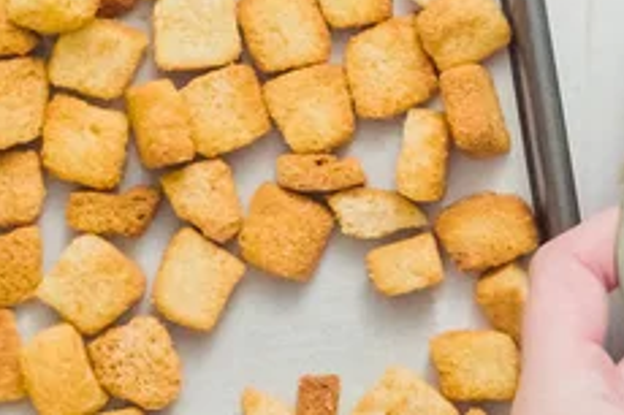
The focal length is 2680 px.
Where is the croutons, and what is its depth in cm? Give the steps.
Position in the image: (196, 280)
Edge pixels: (185, 326), (202, 237)
Size in the image = sqrt((202 - 185)^2 + (326 - 237)^2) = 91 px
Physical size ≈ 2.0 cm
Distance from the camera = focal length * physical size / size in the image = 2680 * 2.0 / 91 = 58.9 cm
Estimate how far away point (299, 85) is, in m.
0.59
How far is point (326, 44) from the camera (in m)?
0.59
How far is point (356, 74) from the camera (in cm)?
58.6
